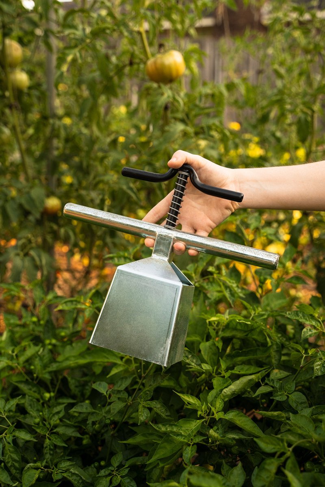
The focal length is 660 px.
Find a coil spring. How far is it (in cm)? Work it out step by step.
Position in the image: (176, 199)
Edge pixels: (169, 228), (185, 170)
Apparent size = √((185 - 169)² + (228 - 170)²) = 60 px
True size ≈ 7.7 cm
Distance = focal length · true size / apparent size = 660 · 7.7 / 60 = 84.7 cm
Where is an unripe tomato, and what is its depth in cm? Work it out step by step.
Position in the image: (165, 66)
Edge pixels: (146, 73), (183, 60)
Apparent size = √((183 - 146)² + (73 - 60)²) = 39 px
True size ≈ 8.6 cm
Distance = focal length · true size / apparent size = 660 · 8.6 / 39 = 145.5 cm
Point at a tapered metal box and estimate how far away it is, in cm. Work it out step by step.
Position in the image: (146, 311)
Edge pixels: (132, 355), (163, 259)
Apparent size = √((163 - 132)² + (355 - 259)²) = 101 px
True size ≈ 12.1 cm
Distance = focal length · true size / apparent size = 660 · 12.1 / 101 = 79.1 cm
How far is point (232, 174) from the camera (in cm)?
102.1
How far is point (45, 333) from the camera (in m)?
1.096
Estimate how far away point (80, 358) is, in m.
1.005
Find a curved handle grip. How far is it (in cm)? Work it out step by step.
Position in the image: (193, 180)
Edge pixels: (122, 168), (242, 195)
Apparent size = √((242 - 122)² + (195 - 168)²) = 123 px
True size ≈ 16.0 cm
Distance = focal length · true size / apparent size = 660 · 16.0 / 123 = 85.9 cm
